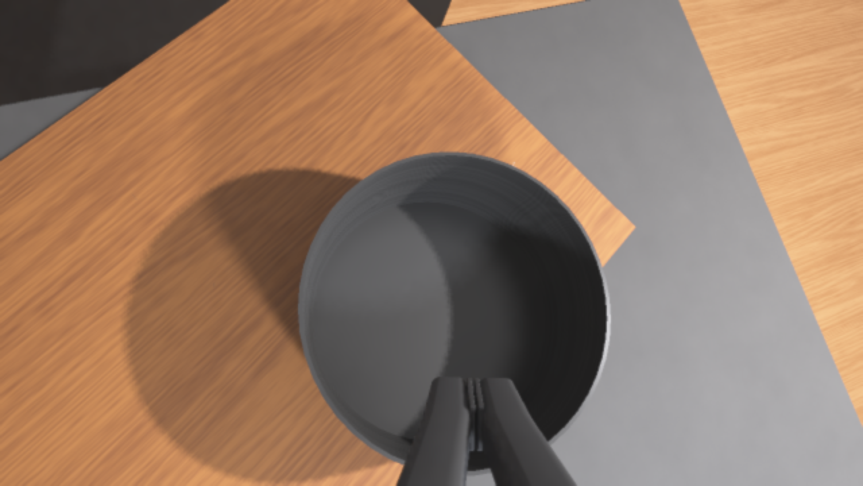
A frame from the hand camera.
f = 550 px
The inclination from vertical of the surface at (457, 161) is 2°.
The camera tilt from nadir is 18°.
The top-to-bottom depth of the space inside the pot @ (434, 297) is 74 millimeters.
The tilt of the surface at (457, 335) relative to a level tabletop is 0°.
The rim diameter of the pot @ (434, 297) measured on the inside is 172 millimeters.
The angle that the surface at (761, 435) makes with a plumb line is 90°.
